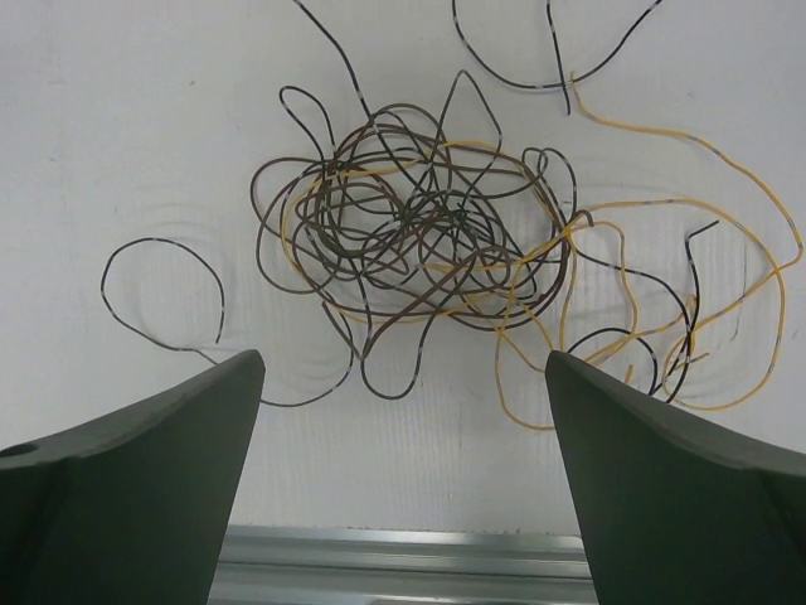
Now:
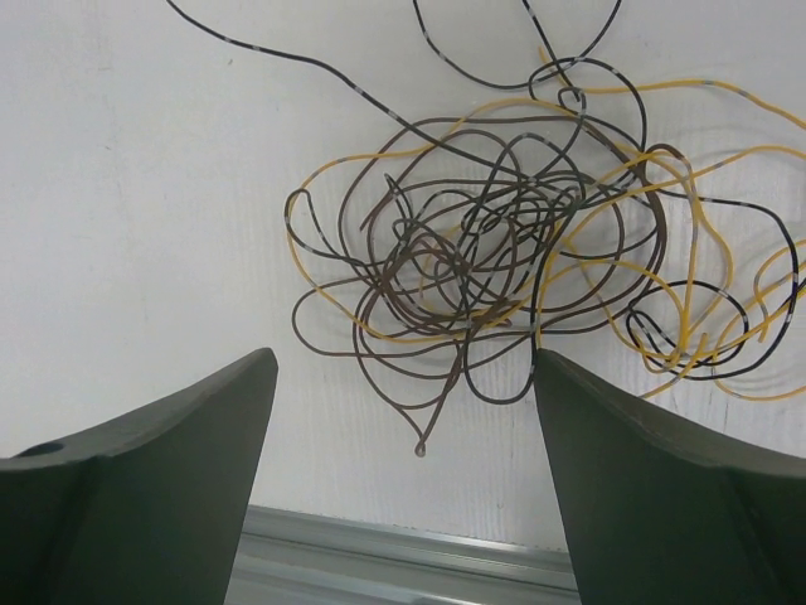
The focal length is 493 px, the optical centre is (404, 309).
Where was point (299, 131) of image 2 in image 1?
[257, 149]
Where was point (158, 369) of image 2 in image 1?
[97, 386]
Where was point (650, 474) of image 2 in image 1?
on the gripper
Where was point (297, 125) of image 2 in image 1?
[256, 143]
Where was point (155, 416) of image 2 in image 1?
on the gripper
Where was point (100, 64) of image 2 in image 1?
[48, 78]
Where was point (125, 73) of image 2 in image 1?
[77, 88]
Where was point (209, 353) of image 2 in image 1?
[156, 365]
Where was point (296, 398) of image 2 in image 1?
hidden
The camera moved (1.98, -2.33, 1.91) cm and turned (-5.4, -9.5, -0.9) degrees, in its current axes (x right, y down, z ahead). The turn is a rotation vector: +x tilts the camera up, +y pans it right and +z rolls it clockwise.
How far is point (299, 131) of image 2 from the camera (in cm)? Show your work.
Match in image 1: (257, 149)
Lens distortion: small
Without the rotation = (257, 149) rotated by (5.4, 9.5, 0.9) degrees = (342, 101)
Disparity in x = 342 - 299 = 43 px
Pixels from centre = 342 - 404 = -62 px
Depth = (focal length * move right - pixels from centre * move ahead) / disparity = (493 * 1.98 - (-62) * 1.91) / 43 = (976.14 - (-118.42)) / 43 = 1094.56 / 43 = 25.5 cm
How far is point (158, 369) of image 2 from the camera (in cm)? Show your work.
Match in image 1: (97, 386)
Lens distortion: small
Without the rotation = (97, 386) rotated by (5.4, 9.5, 0.9) degrees = (202, 331)
Disparity in x = 202 - 158 = 44 px
Pixels from centre = 202 - 404 = -202 px
Depth = (focal length * move right - pixels from centre * move ahead) / disparity = (493 * 1.98 - (-202) * 1.91) / 44 = (976.14 - (-385.82)) / 44 = 1361.96 / 44 = 31.0 cm
